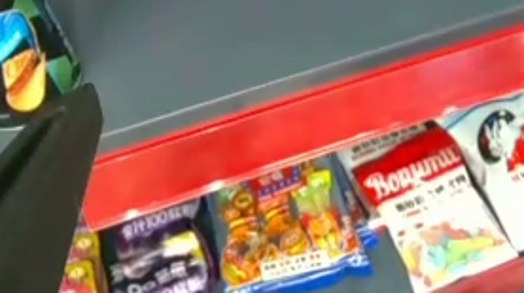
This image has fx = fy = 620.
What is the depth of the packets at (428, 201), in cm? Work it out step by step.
Real size ≈ 16.7 cm
Endpoints: (397, 144), (467, 274)
Size in the image = √((467 − 397)² + (274 − 144)²) = 148 px
Distance = focal length × real size ÷ size in the image = 620 × 16.7 ÷ 148 = 70.0 cm
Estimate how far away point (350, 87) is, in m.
0.337
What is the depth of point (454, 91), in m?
0.351
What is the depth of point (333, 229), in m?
0.703
